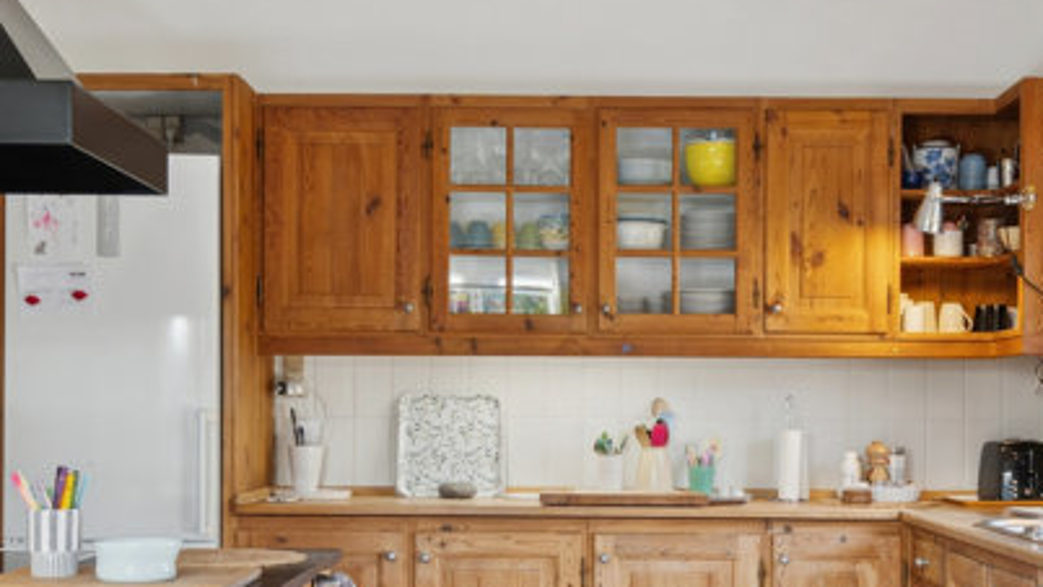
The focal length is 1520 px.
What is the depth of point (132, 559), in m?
2.437
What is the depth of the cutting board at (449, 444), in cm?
471.0
